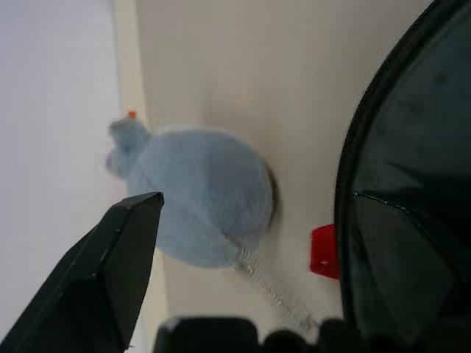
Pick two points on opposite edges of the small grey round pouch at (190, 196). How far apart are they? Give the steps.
Physical span: about 7.4 cm
Edges: (127, 187), (272, 208)
Span in pixels = sqrt((272 - 127)^2 + (208 - 187)^2) = 147 px
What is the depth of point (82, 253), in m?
0.06
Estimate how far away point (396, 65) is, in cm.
9.0
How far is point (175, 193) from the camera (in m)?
0.14
